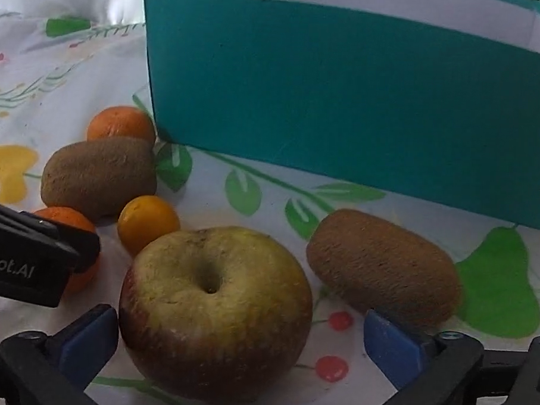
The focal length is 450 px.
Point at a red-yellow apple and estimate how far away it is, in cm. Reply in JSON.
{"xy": [214, 305], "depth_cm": 12.1}
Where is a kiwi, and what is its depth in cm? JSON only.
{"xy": [373, 262], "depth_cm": 18.0}
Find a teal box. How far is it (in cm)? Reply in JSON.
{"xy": [416, 82], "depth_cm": 21.1}
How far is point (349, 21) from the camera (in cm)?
20.4
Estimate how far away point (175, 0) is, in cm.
23.3
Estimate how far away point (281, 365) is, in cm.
12.4
